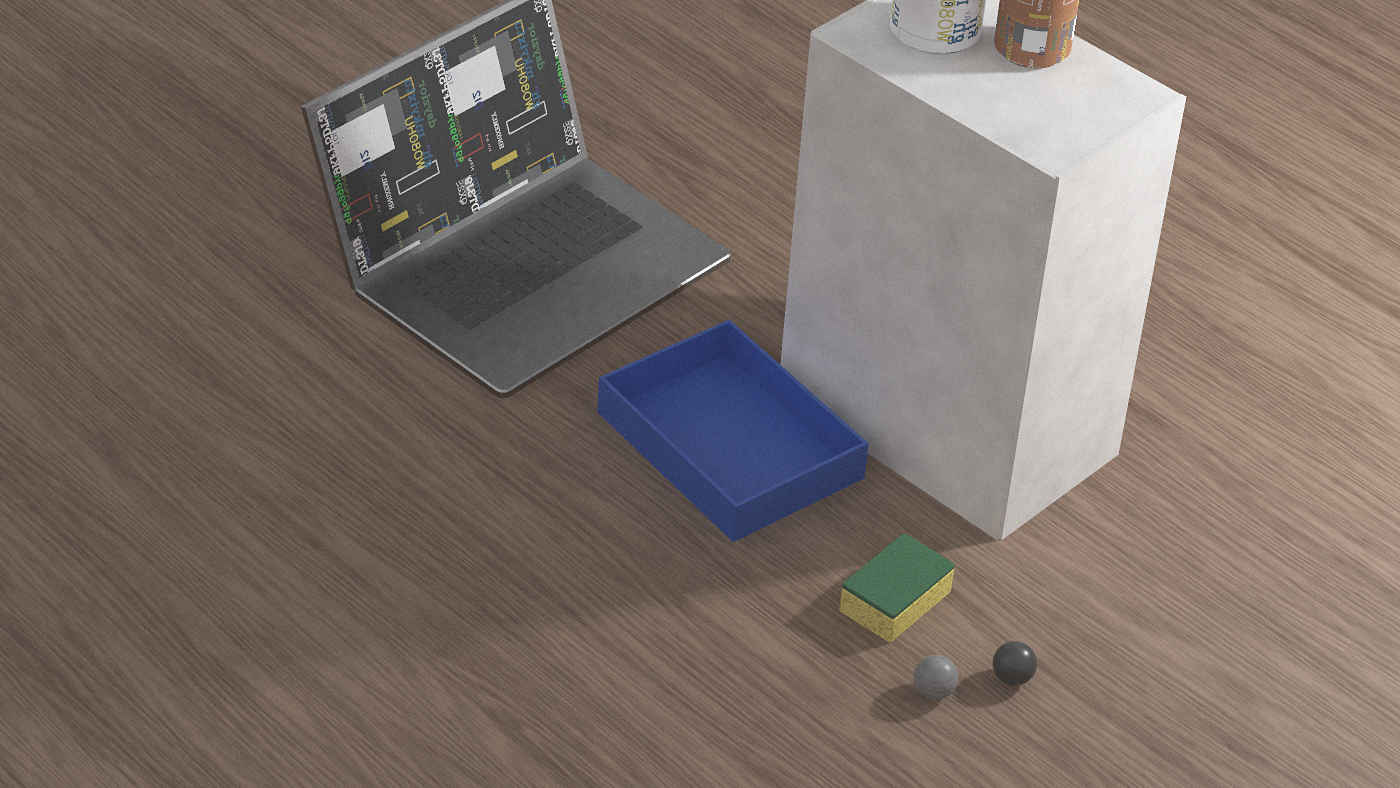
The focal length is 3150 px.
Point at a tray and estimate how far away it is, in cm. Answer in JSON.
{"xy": [732, 429], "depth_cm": 328.3}
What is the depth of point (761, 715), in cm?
298.5
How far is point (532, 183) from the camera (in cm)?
355.6
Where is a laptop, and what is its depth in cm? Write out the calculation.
Position in the image: (492, 203)
Edge pixels: (407, 51), (588, 347)
Size in pixels = √((588 − 407)² + (347 − 51)²) = 347 px
Actual size ≈ 37.7 cm
Distance from the camera = focal length × actual size ÷ size in pixels = 3150 × 37.7 ÷ 347 = 342.2 cm
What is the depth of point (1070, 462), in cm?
321.1
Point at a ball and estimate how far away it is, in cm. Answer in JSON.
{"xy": [1014, 663], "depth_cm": 300.3}
